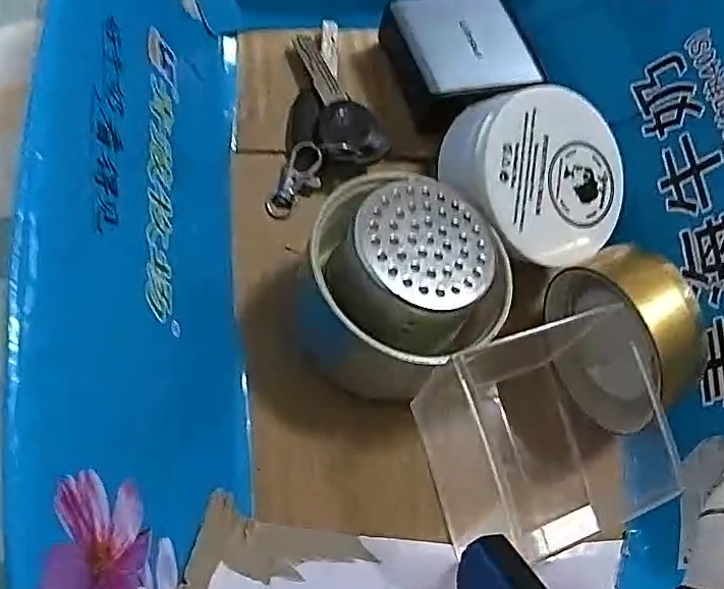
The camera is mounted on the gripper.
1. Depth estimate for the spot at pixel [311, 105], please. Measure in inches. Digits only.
10.0
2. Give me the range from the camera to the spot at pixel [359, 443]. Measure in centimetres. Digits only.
22.0
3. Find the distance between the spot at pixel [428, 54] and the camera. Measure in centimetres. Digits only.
24.5
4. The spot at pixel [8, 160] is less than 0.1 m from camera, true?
no
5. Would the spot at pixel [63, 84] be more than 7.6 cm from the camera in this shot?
yes
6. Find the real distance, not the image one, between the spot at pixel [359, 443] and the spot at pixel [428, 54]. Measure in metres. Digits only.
0.156
